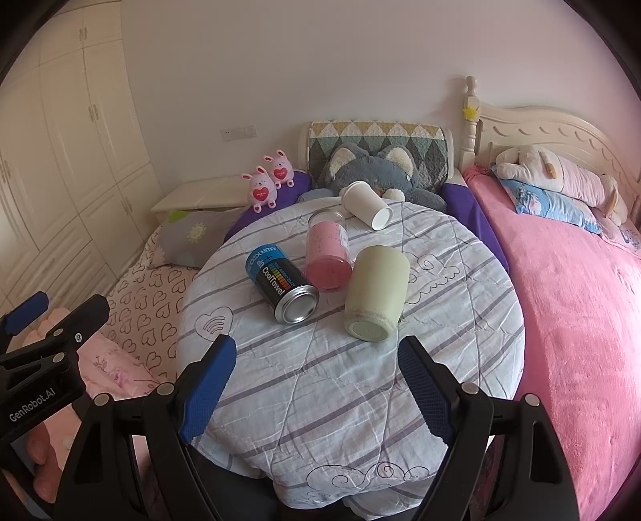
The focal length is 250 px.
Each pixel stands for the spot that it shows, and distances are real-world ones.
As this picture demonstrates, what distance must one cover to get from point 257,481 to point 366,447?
290 mm

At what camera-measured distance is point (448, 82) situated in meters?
0.781

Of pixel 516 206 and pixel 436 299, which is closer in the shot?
pixel 436 299

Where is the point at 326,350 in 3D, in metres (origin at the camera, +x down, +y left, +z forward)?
(0.091, -0.014, 0.290)

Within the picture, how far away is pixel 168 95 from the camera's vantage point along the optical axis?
114.7 cm

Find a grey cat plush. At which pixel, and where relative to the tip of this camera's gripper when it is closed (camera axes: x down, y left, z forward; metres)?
(373,168), offset (-0.466, -0.233, 0.788)

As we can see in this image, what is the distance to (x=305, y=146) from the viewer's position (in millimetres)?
1080

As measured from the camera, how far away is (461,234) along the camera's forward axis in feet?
1.383

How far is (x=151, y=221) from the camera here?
1736 millimetres

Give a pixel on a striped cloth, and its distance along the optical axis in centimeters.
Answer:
(361,381), 25.4 centimeters

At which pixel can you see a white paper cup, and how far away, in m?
[367, 204], 0.443 m

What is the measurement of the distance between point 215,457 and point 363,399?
28.8cm

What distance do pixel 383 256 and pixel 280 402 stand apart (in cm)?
21.0

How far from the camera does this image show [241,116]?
1.211 meters

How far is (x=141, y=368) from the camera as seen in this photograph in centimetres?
57.4

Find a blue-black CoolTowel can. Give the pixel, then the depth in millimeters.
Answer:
(281, 285), 296 millimeters

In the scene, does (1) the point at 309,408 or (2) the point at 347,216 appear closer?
(1) the point at 309,408

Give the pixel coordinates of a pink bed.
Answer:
[581,301]

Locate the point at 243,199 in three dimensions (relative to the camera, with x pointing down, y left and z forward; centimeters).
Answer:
(-39.4, 37.4, 121.6)

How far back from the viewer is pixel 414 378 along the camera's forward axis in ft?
0.302

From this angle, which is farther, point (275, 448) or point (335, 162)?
point (335, 162)

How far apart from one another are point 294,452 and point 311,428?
3.2 centimetres

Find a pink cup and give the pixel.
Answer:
[327, 251]
